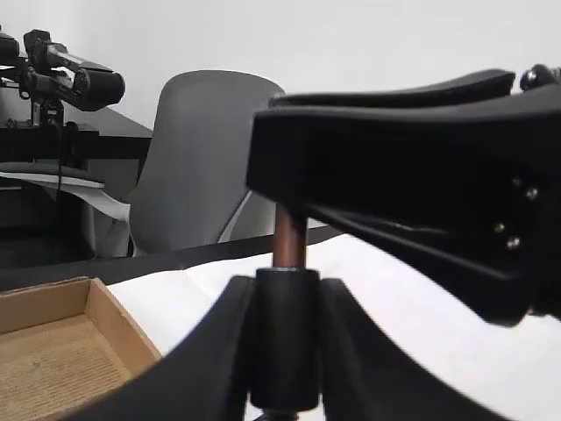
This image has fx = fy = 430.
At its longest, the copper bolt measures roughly 14 millimetres.
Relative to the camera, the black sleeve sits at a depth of 106 millimetres.
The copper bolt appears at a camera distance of 116 millimetres.
